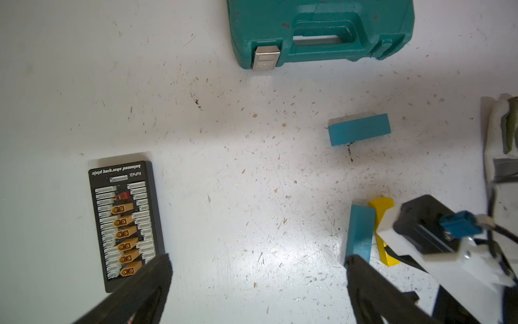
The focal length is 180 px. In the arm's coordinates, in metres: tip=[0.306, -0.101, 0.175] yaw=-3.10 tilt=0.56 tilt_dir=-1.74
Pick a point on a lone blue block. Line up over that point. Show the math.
Lone blue block: pixel (358, 128)
Where the gripper would land: (243, 208)
Error right in the image: about 0.170 m
Error up in the image: about 0.107 m
Image right, in the arm's axes = (cos(yaw), sin(yaw)) = (cos(-3.10), sin(-3.10)) = (-0.999, -0.042)
Image up, in the arm's axes = (-sin(yaw), cos(yaw)) = (0.042, -0.999)
Move = error right * image right + error up * image up = 0.170 * (-0.999, -0.042) + 0.107 * (0.042, -0.999) = (-0.165, -0.114) m
Goal = tip + move = (0.306, -0.101) + (-0.165, -0.114) = (0.141, -0.215) m
Distance to move = sqrt((-0.165)^2 + (-0.114)^2) = 0.201 m
Lined up before the move (within 0.02 m)? 0.201 >= 0.02, so no
